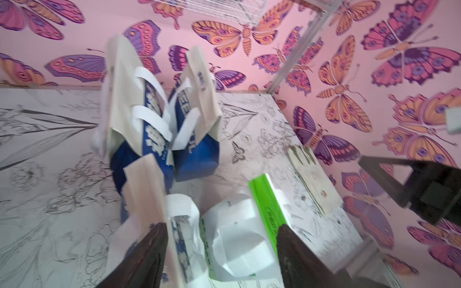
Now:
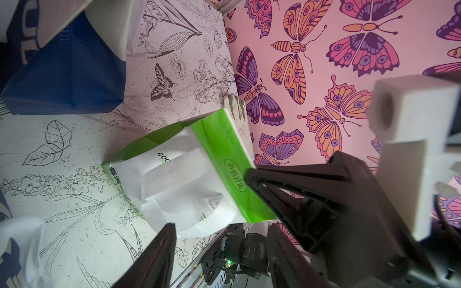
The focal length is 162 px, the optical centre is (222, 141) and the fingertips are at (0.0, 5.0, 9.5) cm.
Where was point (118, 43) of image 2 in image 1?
[214, 135]
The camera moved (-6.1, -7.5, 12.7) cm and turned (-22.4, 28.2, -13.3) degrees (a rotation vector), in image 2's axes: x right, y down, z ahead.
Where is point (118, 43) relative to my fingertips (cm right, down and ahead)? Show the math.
Match in image 1: (214, 135)
Lens distortion: small, but non-square pixels can throw off triangulation
Estimated depth: about 12.0 cm
Right of the camera: about -7.7 cm
Down from the camera: about -6.8 cm
Offset = (right, down, depth) - fingertips = (-7.7, -6.8, 12.0) - (0.0, 5.0, 9.5) = (-7.7, -11.8, 2.5) cm
Would the fingertips close on that exact spot? no
